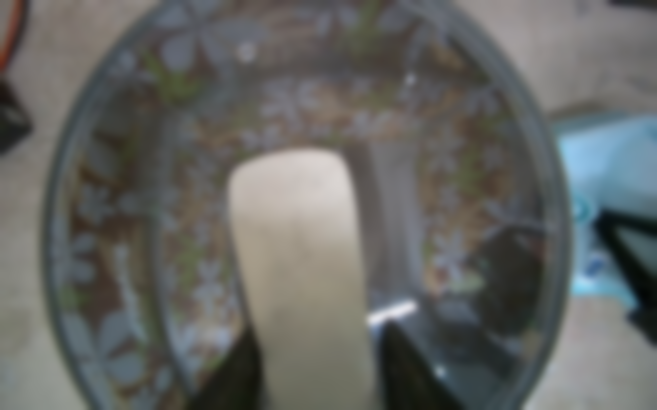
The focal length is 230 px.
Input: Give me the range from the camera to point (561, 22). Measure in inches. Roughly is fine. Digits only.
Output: 9
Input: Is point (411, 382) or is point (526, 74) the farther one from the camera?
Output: point (526, 74)
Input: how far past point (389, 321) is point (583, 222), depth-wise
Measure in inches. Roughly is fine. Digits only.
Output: 6
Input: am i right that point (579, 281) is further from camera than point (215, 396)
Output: yes
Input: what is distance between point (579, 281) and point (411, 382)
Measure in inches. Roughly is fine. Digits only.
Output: 10
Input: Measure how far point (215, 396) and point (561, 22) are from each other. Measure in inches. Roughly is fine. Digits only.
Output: 15
